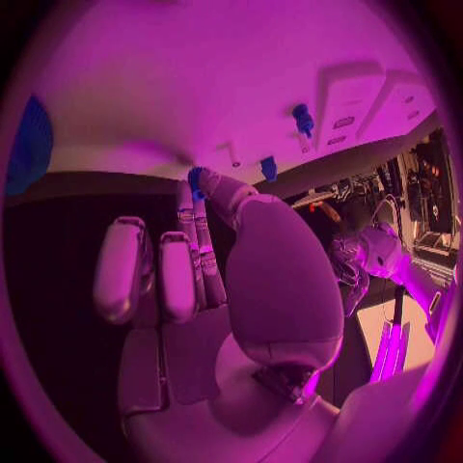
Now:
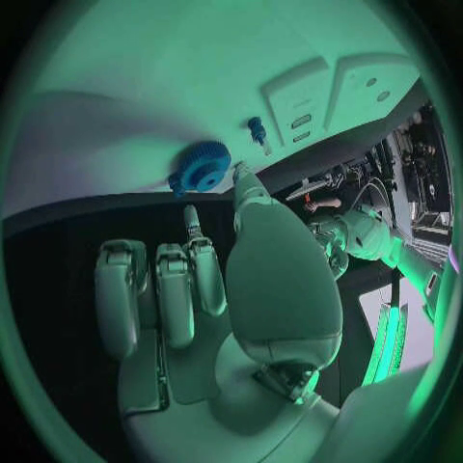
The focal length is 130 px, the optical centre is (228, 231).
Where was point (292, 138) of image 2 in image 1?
[329, 139]
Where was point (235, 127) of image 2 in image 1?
[281, 112]
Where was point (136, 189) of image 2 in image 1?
[147, 170]
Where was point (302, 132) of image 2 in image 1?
[340, 135]
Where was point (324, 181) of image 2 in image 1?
[330, 192]
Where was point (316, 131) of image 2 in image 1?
[350, 137]
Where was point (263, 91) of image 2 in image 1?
[323, 77]
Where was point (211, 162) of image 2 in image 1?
moved
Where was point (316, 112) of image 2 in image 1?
[359, 116]
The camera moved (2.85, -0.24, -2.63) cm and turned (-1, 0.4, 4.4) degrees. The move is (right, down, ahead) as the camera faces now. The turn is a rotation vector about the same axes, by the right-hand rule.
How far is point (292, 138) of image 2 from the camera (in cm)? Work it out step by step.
In image 1: (329, 139)
Lens distortion: too large to triangulate
Estimated depth ≈ 13.7 cm
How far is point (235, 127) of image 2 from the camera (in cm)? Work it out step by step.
In image 1: (281, 112)
Lens distortion: too large to triangulate
Estimated depth ≈ 10.6 cm
